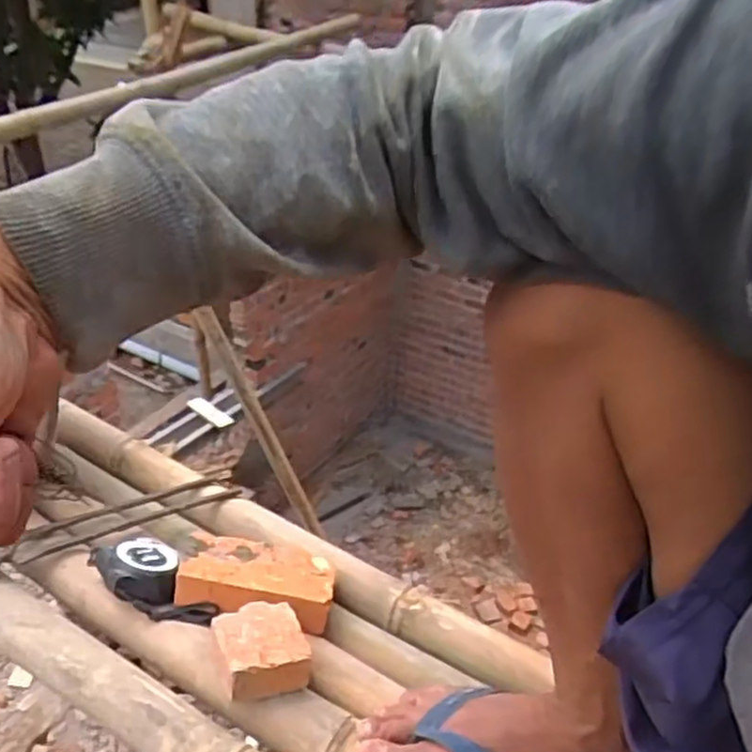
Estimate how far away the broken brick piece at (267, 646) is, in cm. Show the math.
Edge pixels: (248, 603), (279, 695)
Physical size ≈ 9.1 cm
Apparent size = √((279 − 248)² + (695 − 603)²) = 97 px
Focal length ≈ 730 px
Distance from the camera = focal length × physical size / apparent size = 730 × 9.1 / 97 = 68.5 cm
